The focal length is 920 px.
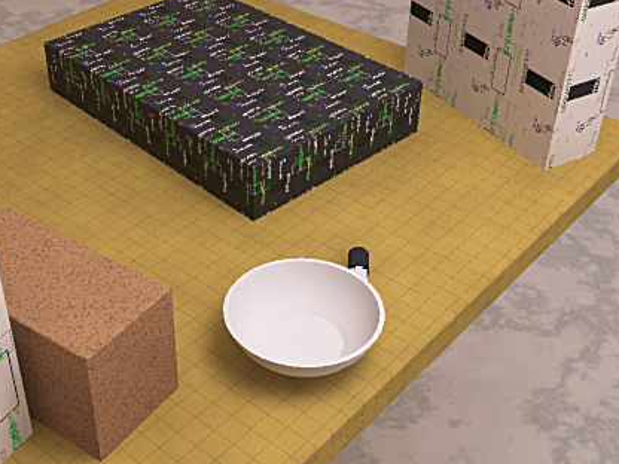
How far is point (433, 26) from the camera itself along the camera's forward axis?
866mm

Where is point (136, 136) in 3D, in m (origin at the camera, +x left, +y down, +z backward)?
(0.153, -0.085, -0.800)

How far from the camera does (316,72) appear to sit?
2.683 feet

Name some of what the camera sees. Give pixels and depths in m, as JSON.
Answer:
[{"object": "box", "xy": [234, 97], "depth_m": 0.777}, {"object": "bowl", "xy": [304, 316], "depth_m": 0.635}]

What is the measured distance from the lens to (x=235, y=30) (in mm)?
882

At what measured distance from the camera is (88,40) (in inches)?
33.71

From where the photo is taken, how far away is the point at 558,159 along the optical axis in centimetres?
79.9

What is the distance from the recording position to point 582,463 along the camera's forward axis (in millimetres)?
1314

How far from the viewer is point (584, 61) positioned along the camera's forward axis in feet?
2.444

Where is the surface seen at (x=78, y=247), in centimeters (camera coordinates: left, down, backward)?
(14.2, 1.0, -55.6)

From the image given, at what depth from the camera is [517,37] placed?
776 millimetres

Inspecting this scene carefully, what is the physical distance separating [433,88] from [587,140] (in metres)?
0.159
